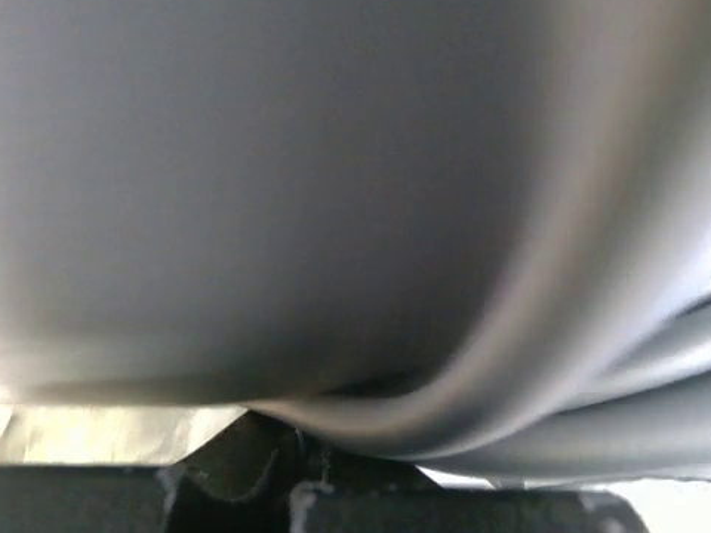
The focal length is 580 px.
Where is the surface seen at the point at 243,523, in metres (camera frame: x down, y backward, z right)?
(0.020, -0.044, -0.009)

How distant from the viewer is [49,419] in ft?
0.613

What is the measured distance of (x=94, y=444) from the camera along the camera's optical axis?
0.195 meters

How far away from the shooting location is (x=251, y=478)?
0.238ft

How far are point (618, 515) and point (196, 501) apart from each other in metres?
0.027

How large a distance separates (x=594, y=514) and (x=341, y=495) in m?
0.014

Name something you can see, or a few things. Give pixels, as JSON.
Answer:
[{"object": "grey pillowcase", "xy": [313, 165]}]

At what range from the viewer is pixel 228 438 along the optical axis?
0.089m

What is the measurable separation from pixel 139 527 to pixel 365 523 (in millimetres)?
13

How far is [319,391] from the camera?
9.5cm

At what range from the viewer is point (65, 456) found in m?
0.191

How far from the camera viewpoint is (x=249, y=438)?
0.090 meters

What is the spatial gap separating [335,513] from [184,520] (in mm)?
13

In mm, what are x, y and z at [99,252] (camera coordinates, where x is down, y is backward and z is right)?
(-2, -87, -39)

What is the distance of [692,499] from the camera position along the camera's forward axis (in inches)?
14.57
